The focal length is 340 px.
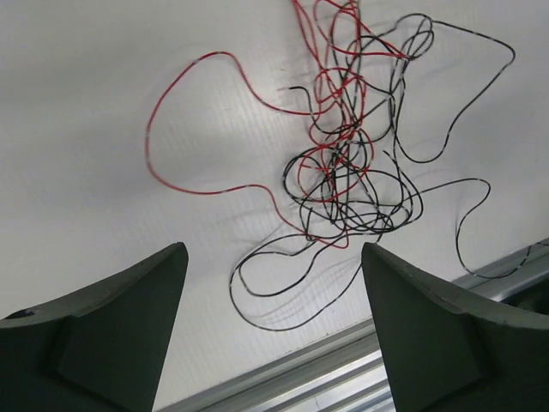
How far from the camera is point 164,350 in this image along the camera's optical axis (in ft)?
0.399

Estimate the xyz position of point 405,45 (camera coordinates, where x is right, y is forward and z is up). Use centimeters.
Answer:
(10.2, 23.8, 12.5)

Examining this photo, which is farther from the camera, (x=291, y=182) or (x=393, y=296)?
(x=291, y=182)

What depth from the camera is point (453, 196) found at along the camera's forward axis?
28.6 cm

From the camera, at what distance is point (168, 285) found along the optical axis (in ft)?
0.414

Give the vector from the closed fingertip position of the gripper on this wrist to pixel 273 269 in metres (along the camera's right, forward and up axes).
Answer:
(0.007, 0.120, -0.026)

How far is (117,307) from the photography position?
0.087 metres

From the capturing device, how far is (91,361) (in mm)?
76

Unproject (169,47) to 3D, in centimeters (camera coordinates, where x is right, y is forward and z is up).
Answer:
(-6.0, 20.7, 10.6)

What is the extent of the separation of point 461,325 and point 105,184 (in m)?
0.218

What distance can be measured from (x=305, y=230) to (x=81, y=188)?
0.530ft

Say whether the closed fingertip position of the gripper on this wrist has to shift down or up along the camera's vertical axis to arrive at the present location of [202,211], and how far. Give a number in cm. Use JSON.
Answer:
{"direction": "up", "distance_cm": 2.0}

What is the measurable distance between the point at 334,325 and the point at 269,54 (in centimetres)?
23.0

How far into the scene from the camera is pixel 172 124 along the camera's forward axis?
0.221 meters

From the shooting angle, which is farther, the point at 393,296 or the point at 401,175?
the point at 401,175

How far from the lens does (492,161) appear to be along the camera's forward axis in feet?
0.934

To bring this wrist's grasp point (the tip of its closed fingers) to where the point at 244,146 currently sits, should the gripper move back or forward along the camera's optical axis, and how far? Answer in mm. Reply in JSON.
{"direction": "forward", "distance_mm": 86}

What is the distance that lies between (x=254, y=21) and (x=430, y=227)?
219mm

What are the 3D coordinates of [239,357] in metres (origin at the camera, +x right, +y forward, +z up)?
(-0.023, 0.289, -0.122)

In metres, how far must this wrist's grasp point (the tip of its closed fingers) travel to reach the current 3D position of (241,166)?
0.105

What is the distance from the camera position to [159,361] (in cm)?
11.8

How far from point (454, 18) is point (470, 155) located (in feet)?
0.355

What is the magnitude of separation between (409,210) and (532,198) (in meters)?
0.135

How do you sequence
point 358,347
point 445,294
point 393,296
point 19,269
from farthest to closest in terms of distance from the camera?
point 358,347, point 19,269, point 393,296, point 445,294

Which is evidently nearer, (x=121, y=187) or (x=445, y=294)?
(x=445, y=294)

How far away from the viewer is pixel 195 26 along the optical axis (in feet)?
0.678

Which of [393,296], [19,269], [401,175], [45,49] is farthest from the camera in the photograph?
[401,175]
